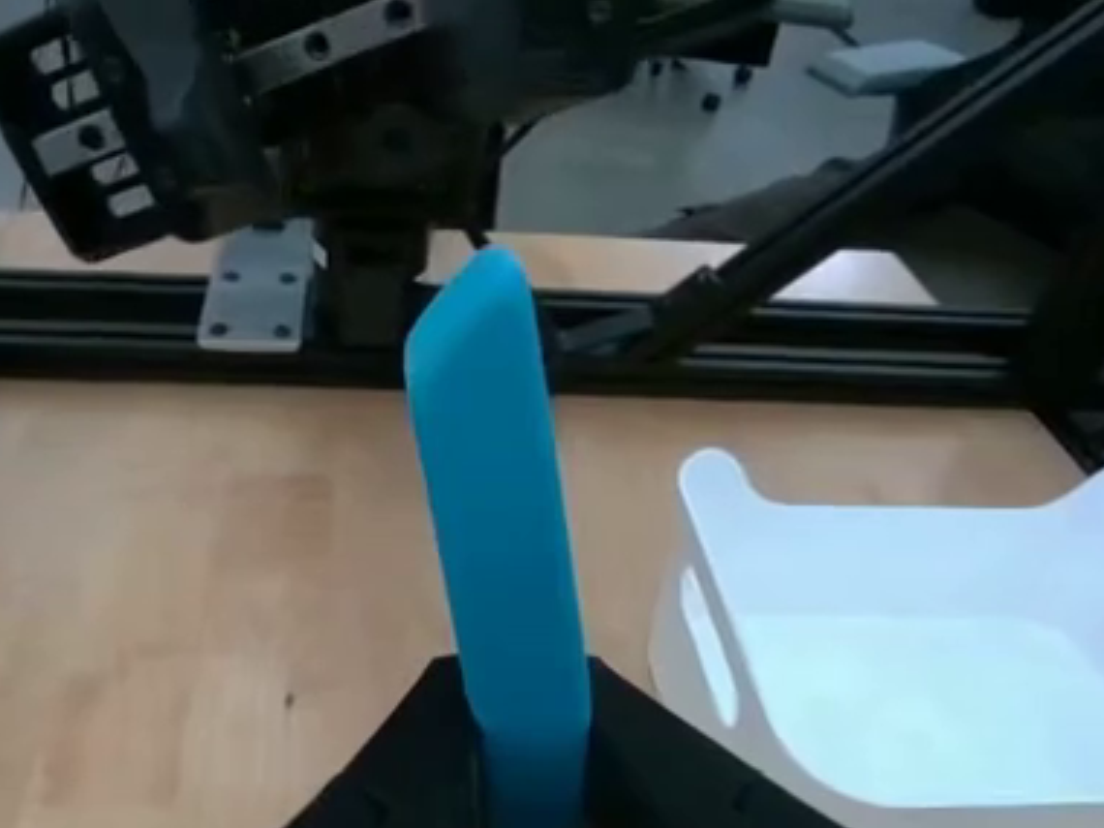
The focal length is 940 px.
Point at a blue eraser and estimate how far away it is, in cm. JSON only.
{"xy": [469, 355], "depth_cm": 7.9}
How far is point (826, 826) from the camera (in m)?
0.067
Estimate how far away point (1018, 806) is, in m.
0.226
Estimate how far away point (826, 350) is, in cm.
49.7
